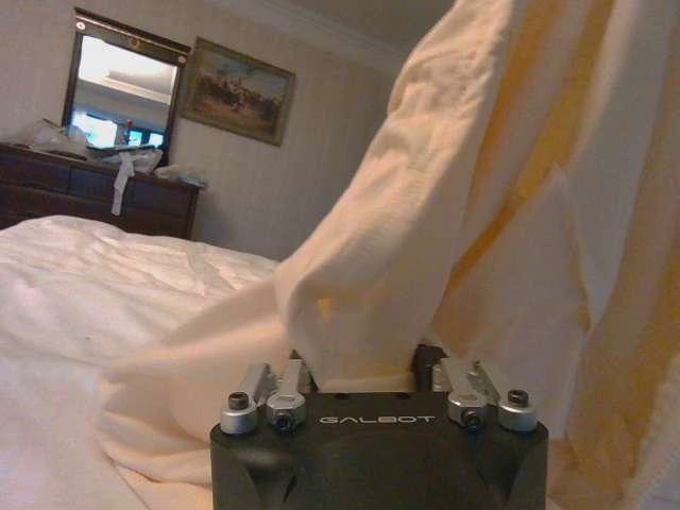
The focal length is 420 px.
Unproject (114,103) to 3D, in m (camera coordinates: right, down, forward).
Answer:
(-1.668, -1.146, 3.038)

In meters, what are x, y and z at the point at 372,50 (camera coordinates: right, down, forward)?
(0.273, -1.915, 3.805)

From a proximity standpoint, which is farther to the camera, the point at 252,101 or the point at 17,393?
the point at 252,101

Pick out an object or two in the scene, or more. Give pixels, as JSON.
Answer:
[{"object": "clothes", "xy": [511, 191]}]

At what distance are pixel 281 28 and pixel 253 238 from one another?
176.7 cm

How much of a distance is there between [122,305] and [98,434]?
294 millimetres

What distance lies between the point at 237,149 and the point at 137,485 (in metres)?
3.483

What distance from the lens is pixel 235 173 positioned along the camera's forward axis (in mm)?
3490

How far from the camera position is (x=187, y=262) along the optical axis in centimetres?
103.4

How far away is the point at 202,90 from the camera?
3.286 metres

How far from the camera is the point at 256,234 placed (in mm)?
3640

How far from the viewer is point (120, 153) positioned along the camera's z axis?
2.742m

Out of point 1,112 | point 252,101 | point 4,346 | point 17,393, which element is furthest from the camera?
point 252,101

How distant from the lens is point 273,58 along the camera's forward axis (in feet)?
11.384

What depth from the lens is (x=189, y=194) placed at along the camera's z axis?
9.566 feet

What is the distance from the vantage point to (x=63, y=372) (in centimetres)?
33.3

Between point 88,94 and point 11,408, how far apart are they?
3380 millimetres

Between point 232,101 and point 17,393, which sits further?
point 232,101
